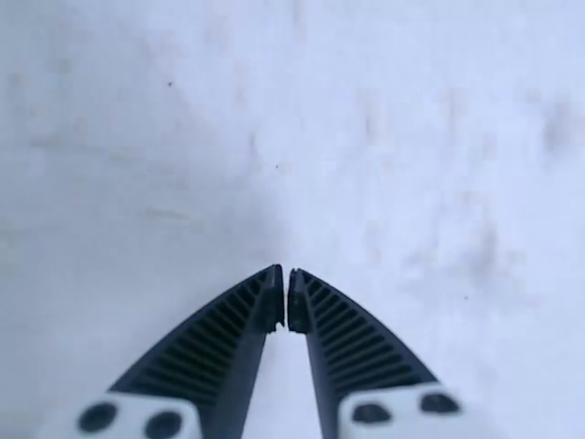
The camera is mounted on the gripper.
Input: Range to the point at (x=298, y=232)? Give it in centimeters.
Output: 13.5
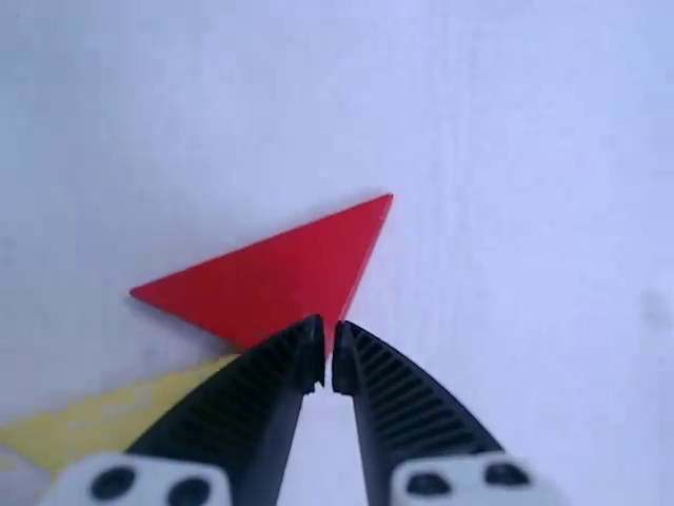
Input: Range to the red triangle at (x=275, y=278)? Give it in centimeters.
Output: 17.2
